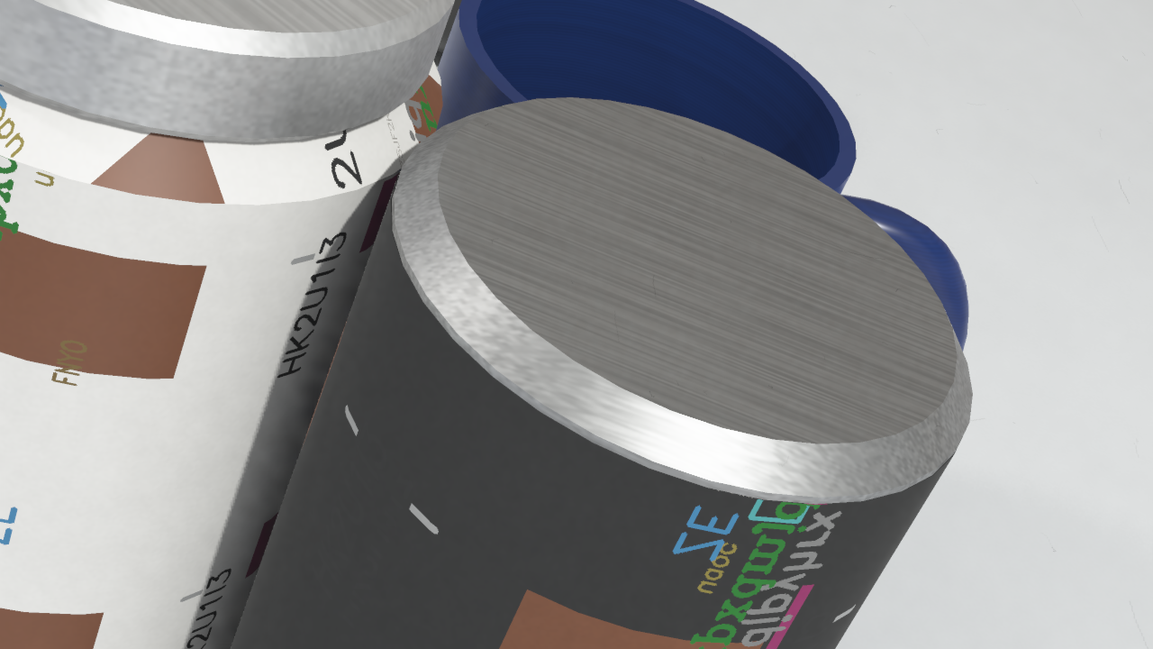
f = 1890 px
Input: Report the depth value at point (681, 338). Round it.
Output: 0.21m
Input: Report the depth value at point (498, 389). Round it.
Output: 0.20m
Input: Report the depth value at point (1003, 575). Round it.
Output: 0.39m
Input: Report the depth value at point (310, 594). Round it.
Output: 0.23m
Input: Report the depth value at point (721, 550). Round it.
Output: 0.20m
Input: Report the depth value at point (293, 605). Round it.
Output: 0.24m
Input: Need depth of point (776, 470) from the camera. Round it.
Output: 0.20m
